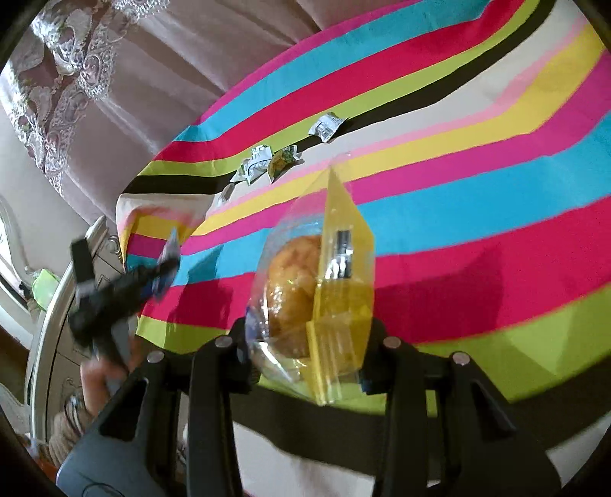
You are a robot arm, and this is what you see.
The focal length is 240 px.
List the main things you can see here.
Yellow and clear package, black grippers, striped fabric, small packets, a hand, lace-trimmed fabric, pale furniture

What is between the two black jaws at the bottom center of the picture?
It is a clear and yellow plastic package with a round, brown, bread-like item inside.

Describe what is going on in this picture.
A black gripper holds a clear and yellow package with a brown, bread-like item inside, above a surface covered in colorful striped fabric. A few small wrapped packets lie on the fabric farther back. At the left, a hand holds another black gripper-like device with a small packet at its tip.

Give me the direct distance from the point at <172, 252> to the bright striped cloth at <477, 229>. I need it in cm.
30.2

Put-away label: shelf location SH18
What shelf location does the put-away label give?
SH18

If I'm looking through this camera, how far away is the point at <172, 252> (cm)?
24.6

